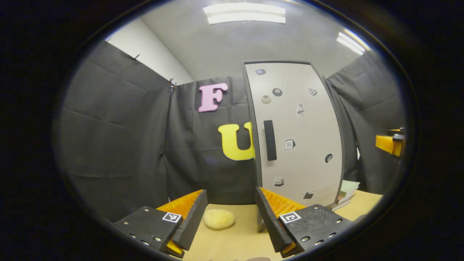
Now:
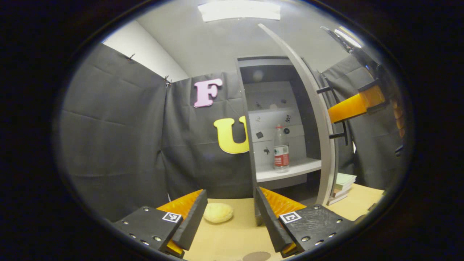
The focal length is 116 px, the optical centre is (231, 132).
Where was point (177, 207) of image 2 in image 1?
on the gripper
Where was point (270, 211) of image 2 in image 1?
on the gripper
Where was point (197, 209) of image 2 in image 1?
on the gripper
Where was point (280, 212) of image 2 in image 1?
on the gripper
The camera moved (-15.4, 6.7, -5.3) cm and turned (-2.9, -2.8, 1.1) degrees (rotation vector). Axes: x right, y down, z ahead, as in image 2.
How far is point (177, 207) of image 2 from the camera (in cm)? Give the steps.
In image 1: it moves with the camera, so can't triangulate
Estimated depth: about 8.6 cm
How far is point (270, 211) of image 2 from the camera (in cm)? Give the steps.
In image 1: it moves with the camera, so can't triangulate
Estimated depth: about 7.9 cm
